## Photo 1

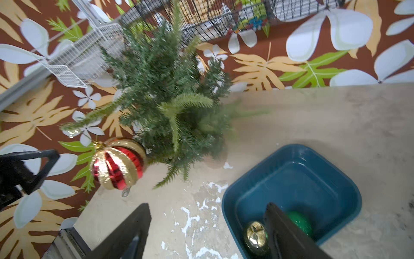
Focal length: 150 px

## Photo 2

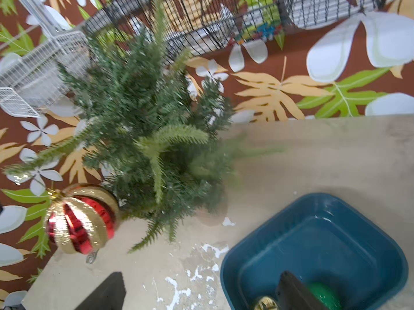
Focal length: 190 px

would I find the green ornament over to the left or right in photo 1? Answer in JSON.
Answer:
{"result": "right"}
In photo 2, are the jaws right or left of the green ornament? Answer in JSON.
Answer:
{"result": "left"}
